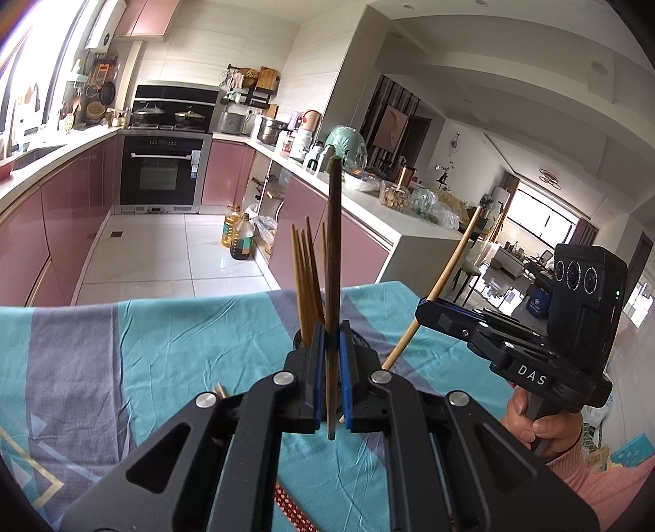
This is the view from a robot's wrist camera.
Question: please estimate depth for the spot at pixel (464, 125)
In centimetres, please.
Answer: 372.6

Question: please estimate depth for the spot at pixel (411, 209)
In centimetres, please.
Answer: 117.7

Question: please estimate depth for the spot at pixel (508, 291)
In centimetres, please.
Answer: 364.1

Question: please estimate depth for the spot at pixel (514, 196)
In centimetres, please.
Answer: 502.6

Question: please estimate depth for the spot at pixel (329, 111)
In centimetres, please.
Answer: 160.4

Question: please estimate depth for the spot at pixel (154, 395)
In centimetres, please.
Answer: 20.8

